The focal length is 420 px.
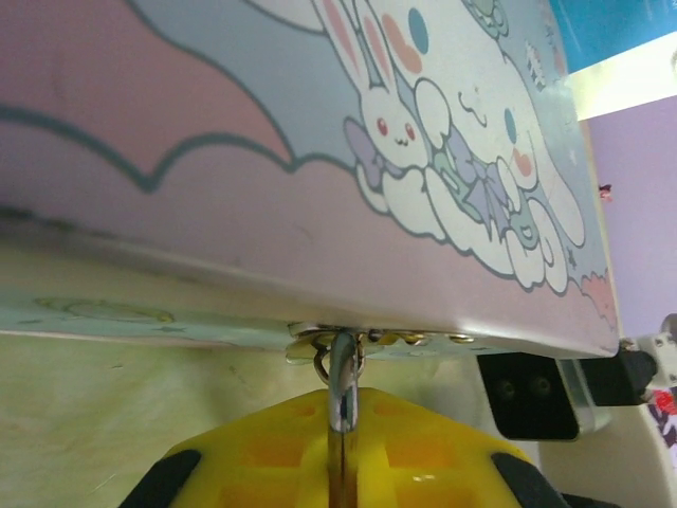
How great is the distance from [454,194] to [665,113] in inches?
27.55

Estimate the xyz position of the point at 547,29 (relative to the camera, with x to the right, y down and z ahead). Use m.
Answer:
(0.071, -0.076, 0.140)

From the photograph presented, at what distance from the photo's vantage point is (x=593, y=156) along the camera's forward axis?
0.632m

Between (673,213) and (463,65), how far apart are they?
63.0 centimetres

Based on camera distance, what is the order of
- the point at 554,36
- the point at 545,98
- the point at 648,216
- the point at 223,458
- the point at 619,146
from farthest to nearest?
the point at 619,146 → the point at 648,216 → the point at 554,36 → the point at 545,98 → the point at 223,458

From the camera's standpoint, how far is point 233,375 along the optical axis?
4.58 inches

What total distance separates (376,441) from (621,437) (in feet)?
0.466

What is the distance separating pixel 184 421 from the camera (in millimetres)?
104

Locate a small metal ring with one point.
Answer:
(321, 366)

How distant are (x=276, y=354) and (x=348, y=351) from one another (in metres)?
0.064

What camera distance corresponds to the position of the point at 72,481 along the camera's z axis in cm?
8.5

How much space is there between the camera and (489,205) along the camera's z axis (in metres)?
0.079

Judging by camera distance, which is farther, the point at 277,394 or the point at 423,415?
the point at 277,394

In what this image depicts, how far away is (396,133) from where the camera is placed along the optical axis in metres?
0.061

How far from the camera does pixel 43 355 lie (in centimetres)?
8.6

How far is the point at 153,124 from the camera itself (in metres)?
0.036

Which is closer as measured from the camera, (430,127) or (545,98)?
(430,127)

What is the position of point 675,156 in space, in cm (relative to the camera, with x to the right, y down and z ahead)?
(46.0, -13.3, 56.2)
